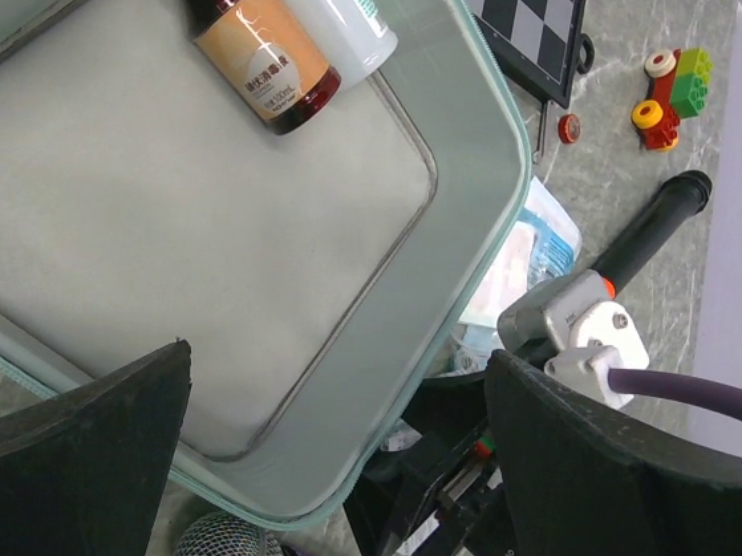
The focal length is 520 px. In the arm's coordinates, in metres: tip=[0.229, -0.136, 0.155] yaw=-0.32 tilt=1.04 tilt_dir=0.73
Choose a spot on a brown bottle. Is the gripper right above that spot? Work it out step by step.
Brown bottle: pixel (244, 27)
Where the gripper would land: (167, 322)
Gap right in the image ≈ 0.020 m
Gap up in the image ≈ 0.134 m
Image right, in the arm's axes = (cos(yaw), sin(yaw)) = (cos(-0.32), sin(-0.32)) = (0.949, -0.315)
Image up, in the arm's axes = (-sin(yaw), cos(yaw)) = (0.315, 0.949)
Move = gap right × image right + gap up × image up = 0.020 × (0.949, -0.315) + 0.134 × (0.315, 0.949) = (0.061, 0.121) m
New position = tip + move = (0.229, -0.136) + (0.061, 0.121) = (0.290, -0.015) m
Length of the move = √(0.061² + 0.121²) = 0.136 m
Lined up (within 0.02 m)? 0.136 ≥ 0.02, so no
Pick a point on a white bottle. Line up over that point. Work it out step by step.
White bottle: pixel (333, 5)
Where the gripper would land: (167, 322)
Gap right in the image ≈ 0.065 m
Gap up in the image ≈ 0.156 m
Image right, in the arm's axes = (cos(yaw), sin(yaw)) = (cos(-0.32), sin(-0.32)) = (0.949, -0.315)
Image up, in the arm's axes = (-sin(yaw), cos(yaw)) = (0.315, 0.949)
Move = gap right × image right + gap up × image up = 0.065 × (0.949, -0.315) + 0.156 × (0.315, 0.949) = (0.111, 0.128) m
New position = tip + move = (0.229, -0.136) + (0.111, 0.128) = (0.340, -0.008) m
Length of the move = √(0.111² + 0.128²) = 0.169 m
Lined up already (within 0.02 m)? 0.169 ≥ 0.02, so no
